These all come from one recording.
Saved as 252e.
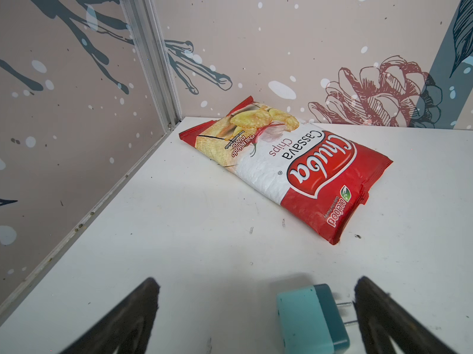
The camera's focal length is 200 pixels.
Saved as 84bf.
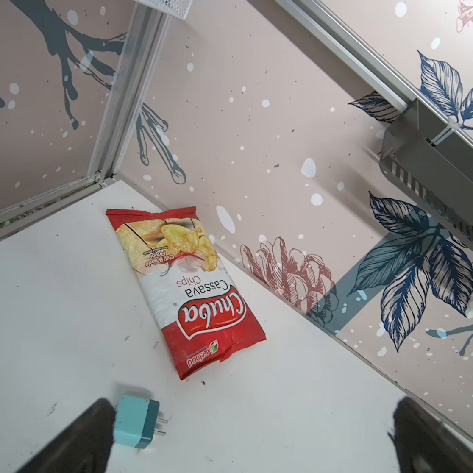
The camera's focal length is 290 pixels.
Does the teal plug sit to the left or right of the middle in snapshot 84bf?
left
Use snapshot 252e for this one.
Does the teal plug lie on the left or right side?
right
